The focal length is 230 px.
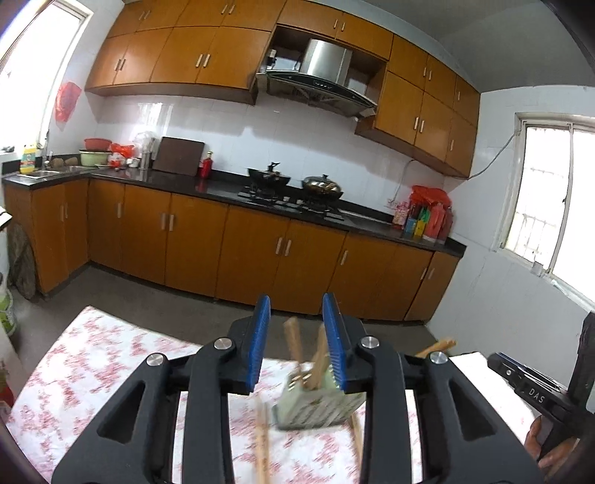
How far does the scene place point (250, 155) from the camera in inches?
68.99

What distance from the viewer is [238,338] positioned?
0.277 feet

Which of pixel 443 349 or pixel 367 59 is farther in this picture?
pixel 367 59

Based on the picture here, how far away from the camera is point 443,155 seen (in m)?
1.566

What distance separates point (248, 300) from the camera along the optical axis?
5.064 feet

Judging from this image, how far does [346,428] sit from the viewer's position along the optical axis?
0.303m

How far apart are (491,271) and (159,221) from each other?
2.434 meters

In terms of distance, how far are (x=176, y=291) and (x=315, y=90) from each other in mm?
1727

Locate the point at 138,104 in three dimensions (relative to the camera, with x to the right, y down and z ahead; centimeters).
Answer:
(-146.2, -126.4, 144.8)

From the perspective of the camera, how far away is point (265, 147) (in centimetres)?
174.8

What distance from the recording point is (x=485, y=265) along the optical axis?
54.68 inches

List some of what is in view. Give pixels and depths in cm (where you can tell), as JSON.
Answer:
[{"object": "bench", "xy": [92, 354]}, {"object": "pale green slotted utensil holder", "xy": [318, 408], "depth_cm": 26.6}]

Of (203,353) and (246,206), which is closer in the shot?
(203,353)

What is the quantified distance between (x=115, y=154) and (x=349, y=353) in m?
2.210

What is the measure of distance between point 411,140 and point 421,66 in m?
0.739

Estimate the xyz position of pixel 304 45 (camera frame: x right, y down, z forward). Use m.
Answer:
(0.058, -1.599, 1.360)

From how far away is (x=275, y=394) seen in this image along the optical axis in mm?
355

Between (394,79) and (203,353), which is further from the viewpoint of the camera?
(394,79)
